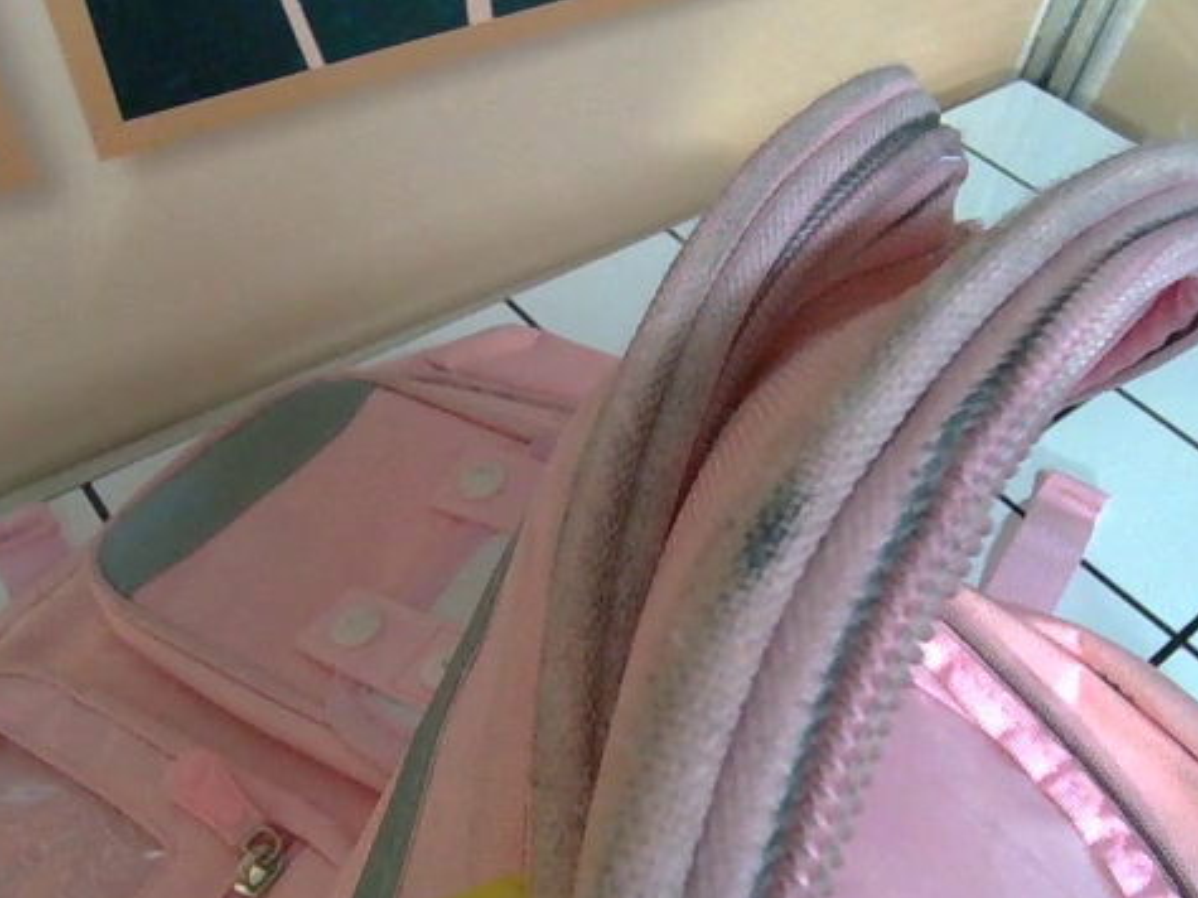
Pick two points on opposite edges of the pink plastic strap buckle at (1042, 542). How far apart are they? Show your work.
Real span ≈ 2.7 cm
Opposite edges: (1018, 530), (1081, 562)
Span in pixels = √((1081 - 1018)² + (562 - 530)²) = 71 px
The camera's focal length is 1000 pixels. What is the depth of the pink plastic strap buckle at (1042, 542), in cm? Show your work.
Depth = focal length · real span / span in pixels = 1000 · 2.7 / 71 = 38.0 cm
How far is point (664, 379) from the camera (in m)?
0.080
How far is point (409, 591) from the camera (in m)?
0.329
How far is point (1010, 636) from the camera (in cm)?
27.4
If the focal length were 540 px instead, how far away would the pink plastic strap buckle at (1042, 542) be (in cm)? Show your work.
Depth = focal length · real span / span in pixels = 540 · 2.7 / 71 = 20.5 cm
